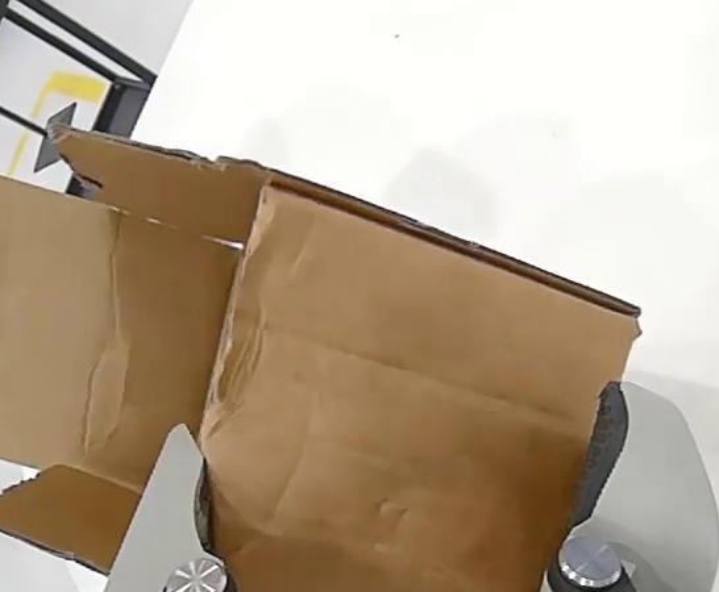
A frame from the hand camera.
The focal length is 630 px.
> i need the depth for the carton seen at 387,425
1) 5.1 cm
2) 22.0 cm
3) 10.6 cm
3
> Please report the distance between the lens and the spot at 420,500.
1) 22.2 cm
2) 5.0 cm
3) 2.4 cm
4) 10.5 cm
4
> What distance is the spot at 530,501 from the camera at?
1) 6.5 cm
2) 3.9 cm
3) 10.6 cm
3
